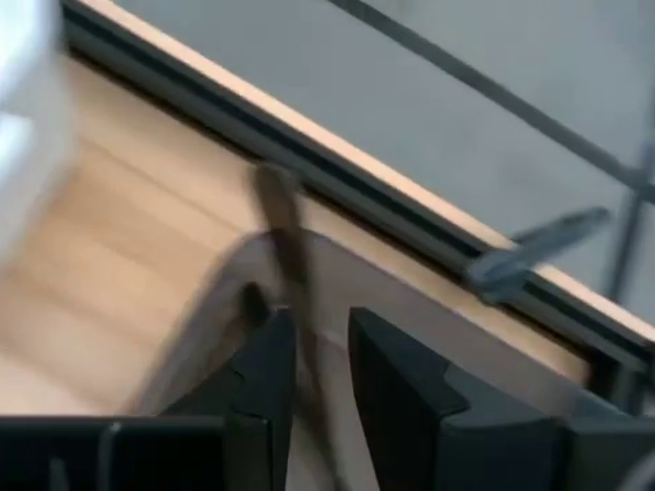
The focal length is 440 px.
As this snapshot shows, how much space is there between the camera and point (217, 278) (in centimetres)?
20.5

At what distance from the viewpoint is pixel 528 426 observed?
0.149 feet

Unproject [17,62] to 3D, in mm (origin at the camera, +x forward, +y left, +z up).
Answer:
(126, 94, 56)

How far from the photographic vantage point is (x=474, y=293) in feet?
0.729

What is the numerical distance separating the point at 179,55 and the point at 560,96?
60.71 inches

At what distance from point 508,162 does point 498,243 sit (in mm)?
1208

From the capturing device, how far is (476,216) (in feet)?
4.107

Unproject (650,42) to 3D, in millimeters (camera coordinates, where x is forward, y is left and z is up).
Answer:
(1668, -1127, 712)

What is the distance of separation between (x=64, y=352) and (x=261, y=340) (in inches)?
5.46

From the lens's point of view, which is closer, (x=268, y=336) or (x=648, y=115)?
(x=268, y=336)

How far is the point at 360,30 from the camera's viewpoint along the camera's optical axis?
132.6 cm

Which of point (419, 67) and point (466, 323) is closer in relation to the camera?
point (466, 323)

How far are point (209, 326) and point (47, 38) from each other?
0.127m

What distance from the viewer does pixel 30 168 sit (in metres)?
0.159

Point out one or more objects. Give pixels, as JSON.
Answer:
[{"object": "slim dark grey metal fork", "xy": [285, 259]}]

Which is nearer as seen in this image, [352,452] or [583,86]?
[352,452]

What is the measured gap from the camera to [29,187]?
165 mm

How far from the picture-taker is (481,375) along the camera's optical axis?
0.229 m
